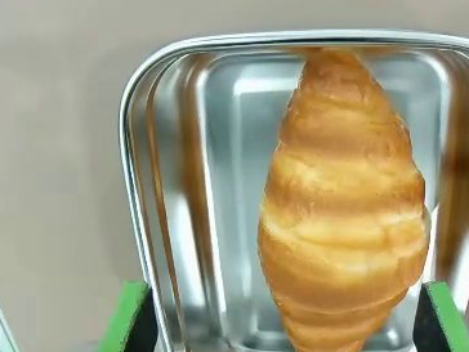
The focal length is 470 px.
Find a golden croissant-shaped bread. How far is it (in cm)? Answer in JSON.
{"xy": [344, 223], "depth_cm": 15.8}
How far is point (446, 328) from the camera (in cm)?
10.6
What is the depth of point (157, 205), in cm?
16.4
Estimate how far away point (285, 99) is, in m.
0.187
